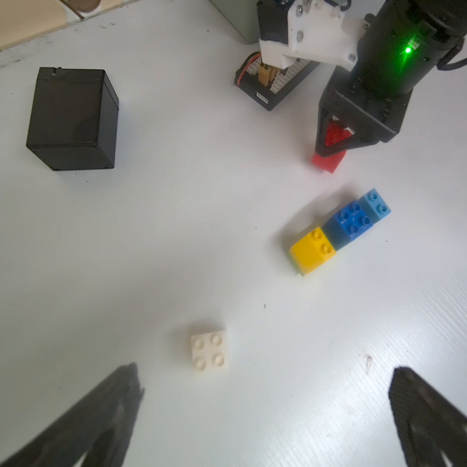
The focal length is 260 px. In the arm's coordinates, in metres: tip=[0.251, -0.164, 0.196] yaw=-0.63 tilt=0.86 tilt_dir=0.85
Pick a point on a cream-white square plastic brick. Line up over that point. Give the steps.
Cream-white square plastic brick: at (211, 350)
Going straight down, the gripper lands at: (245, 357)
Error right in the picture ≈ -0.032 m
Error up in the picture ≈ 0.006 m
Picture right, in the arm's axes = (cos(yaw), sin(yaw)) = (cos(-0.63), sin(-0.63)) = (0.808, -0.589)
Picture up, in the arm's axes = (-sin(yaw), cos(yaw)) = (0.589, 0.808)
Move = error right × picture right + error up × picture up = -0.032 × (0.808, -0.589) + 0.006 × (0.589, 0.808) = (-0.022, 0.024) m
New position = tip + move = (0.251, -0.164) + (-0.022, 0.024) = (0.229, -0.140) m
Length of the move = √((-0.022)² + 0.024²) = 0.033 m
Lined up to begin with (within 0.02 m)? 0.033 ≥ 0.02, so no
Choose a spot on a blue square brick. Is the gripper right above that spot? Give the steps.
Blue square brick: at (349, 222)
Going straight down, the gripper lands at: (245, 357)
Error right in the picture ≈ 0.101 m
Error up in the picture ≈ 0.119 m
Picture right, in the arm's axes = (cos(yaw), sin(yaw)) = (cos(-0.63), sin(-0.63)) = (0.808, -0.589)
Picture up, in the arm's axes = (-sin(yaw), cos(yaw)) = (0.589, 0.808)
Move = error right × picture right + error up × picture up = 0.101 × (0.808, -0.589) + 0.119 × (0.589, 0.808) = (0.152, 0.037) m
New position = tip + move = (0.251, -0.164) + (0.152, 0.037) = (0.403, -0.127) m
Length of the move = √(0.152² + 0.037²) = 0.156 m
Lined up (within 0.02 m)? 0.156 ≥ 0.02, so no
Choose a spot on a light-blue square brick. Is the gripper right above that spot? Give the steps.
Light-blue square brick: at (376, 202)
Going straight down, the gripper lands at: (245, 357)
Error right in the picture ≈ 0.137 m
Error up in the picture ≈ 0.145 m
Picture right, in the arm's axes = (cos(yaw), sin(yaw)) = (cos(-0.63), sin(-0.63)) = (0.808, -0.589)
Picture up, in the arm's axes = (-sin(yaw), cos(yaw)) = (0.589, 0.808)
Move = error right × picture right + error up × picture up = 0.137 × (0.808, -0.589) + 0.145 × (0.589, 0.808) = (0.196, 0.036) m
New position = tip + move = (0.251, -0.164) + (0.196, 0.036) = (0.447, -0.128) m
Length of the move = √(0.196² + 0.036²) = 0.199 m
Lined up (within 0.02 m)? 0.199 ≥ 0.02, so no
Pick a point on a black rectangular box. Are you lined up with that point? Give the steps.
Black rectangular box: at (72, 117)
Going straight down, the gripper lands at: (245, 357)
Error right in the picture ≈ -0.191 m
Error up in the picture ≈ 0.222 m
Picture right, in the arm's axes = (cos(yaw), sin(yaw)) = (cos(-0.63), sin(-0.63)) = (0.808, -0.589)
Picture up, in the arm's axes = (-sin(yaw), cos(yaw)) = (0.589, 0.808)
Move = error right × picture right + error up × picture up = -0.191 × (0.808, -0.589) + 0.222 × (0.589, 0.808) = (-0.024, 0.292) m
New position = tip + move = (0.251, -0.164) + (-0.024, 0.292) = (0.227, 0.128) m
Length of the move = √((-0.024)² + 0.292²) = 0.293 m
Lined up (within 0.02 m)? 0.293 ≥ 0.02, so no
